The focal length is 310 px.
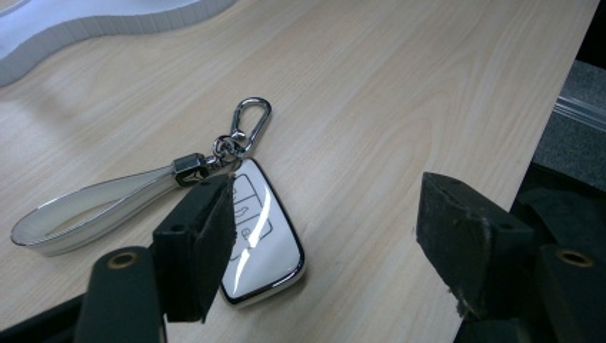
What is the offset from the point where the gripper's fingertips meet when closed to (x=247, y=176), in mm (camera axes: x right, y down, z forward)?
(-37, -5, 41)

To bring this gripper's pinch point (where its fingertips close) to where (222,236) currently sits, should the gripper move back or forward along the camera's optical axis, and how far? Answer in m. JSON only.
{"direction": "back", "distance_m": 0.027}

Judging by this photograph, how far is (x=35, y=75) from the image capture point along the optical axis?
209 mm

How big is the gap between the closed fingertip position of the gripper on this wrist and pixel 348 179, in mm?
61

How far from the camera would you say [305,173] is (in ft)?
0.571

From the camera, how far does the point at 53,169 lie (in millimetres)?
172

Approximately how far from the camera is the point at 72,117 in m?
0.191

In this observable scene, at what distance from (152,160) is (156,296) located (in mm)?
138

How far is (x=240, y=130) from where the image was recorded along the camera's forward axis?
7.20 inches

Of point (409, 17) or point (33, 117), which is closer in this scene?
point (33, 117)

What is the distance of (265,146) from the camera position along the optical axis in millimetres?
183

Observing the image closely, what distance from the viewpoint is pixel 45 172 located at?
0.562ft

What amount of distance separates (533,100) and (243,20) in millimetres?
217

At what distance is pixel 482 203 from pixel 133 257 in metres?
0.083

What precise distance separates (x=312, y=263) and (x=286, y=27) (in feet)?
0.596

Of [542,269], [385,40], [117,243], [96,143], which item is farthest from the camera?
[385,40]

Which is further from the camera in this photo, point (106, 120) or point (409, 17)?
point (409, 17)

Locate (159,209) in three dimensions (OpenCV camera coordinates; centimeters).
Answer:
(-7.5, 2.0, 16.1)

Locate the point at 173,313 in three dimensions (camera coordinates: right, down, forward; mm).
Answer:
(-29, 32, 69)

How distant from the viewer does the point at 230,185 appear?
0.098 meters

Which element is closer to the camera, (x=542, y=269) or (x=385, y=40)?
(x=542, y=269)

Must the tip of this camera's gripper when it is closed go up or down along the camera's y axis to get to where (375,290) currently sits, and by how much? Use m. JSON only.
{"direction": "down", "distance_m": 0.047}

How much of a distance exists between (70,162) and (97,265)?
145 mm

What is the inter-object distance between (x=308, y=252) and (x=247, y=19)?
0.627ft

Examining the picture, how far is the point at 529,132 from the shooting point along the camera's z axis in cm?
19.2

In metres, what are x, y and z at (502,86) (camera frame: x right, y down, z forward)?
(0.138, -0.059, 0.213)

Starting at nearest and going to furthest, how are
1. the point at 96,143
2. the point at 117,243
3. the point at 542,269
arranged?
the point at 542,269, the point at 117,243, the point at 96,143
